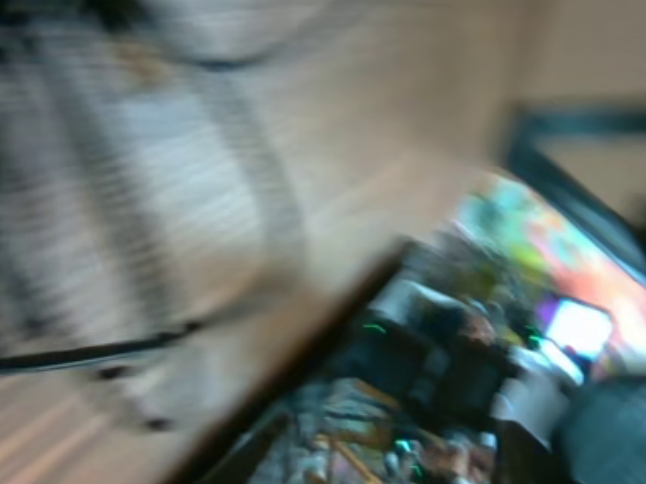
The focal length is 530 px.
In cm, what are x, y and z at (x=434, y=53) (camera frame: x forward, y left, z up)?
(42.0, -9.0, 15.2)

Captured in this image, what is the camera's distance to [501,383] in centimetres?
40.0

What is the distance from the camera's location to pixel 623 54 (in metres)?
0.70

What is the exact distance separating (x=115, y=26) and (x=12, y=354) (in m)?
0.12

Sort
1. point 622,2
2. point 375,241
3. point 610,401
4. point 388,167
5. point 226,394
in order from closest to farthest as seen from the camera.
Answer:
point 610,401 → point 226,394 → point 388,167 → point 375,241 → point 622,2

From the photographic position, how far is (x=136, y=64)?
194mm

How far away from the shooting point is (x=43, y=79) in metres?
0.17

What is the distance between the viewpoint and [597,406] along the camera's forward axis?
0.07m

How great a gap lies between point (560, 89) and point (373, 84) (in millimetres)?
549

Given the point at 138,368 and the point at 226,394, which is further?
the point at 226,394

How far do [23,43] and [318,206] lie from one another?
0.696 feet

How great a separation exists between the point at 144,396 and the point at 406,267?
335 millimetres

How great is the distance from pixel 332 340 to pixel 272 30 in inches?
11.10

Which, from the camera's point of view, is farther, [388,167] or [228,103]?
[388,167]

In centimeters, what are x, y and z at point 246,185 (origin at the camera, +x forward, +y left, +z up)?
(27.8, 3.8, 2.8)

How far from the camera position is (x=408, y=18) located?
356 mm

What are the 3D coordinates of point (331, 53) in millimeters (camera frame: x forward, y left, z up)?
(294, -5, 103)

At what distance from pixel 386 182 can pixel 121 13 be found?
0.954 ft

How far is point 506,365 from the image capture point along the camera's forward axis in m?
0.41

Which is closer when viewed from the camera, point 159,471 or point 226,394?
point 159,471

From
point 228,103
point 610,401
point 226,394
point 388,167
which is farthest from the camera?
point 388,167

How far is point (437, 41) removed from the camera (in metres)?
0.41

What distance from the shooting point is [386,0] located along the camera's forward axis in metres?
0.32
